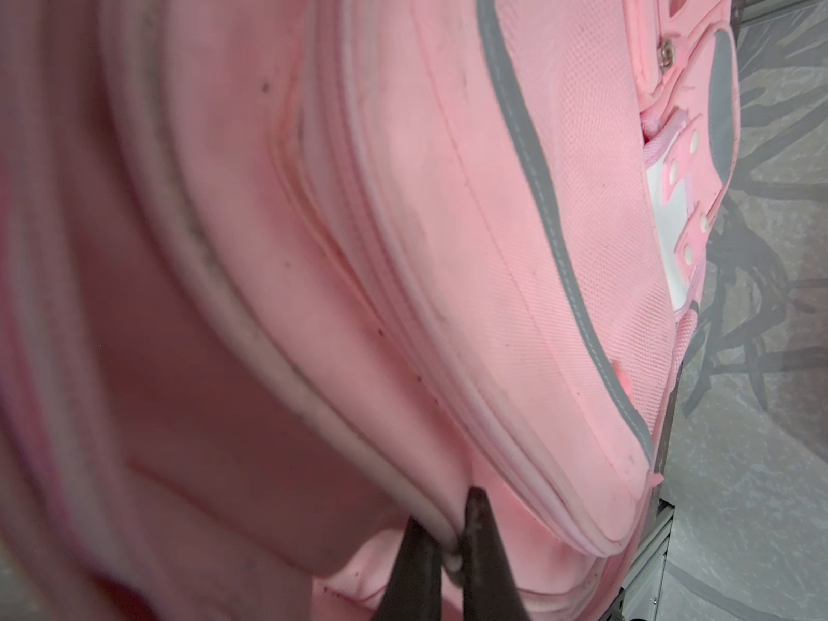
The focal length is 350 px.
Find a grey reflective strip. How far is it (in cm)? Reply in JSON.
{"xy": [719, 102], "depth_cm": 19.7}
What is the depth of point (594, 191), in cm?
12.4
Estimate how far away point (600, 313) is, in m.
0.14
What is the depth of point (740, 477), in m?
0.52
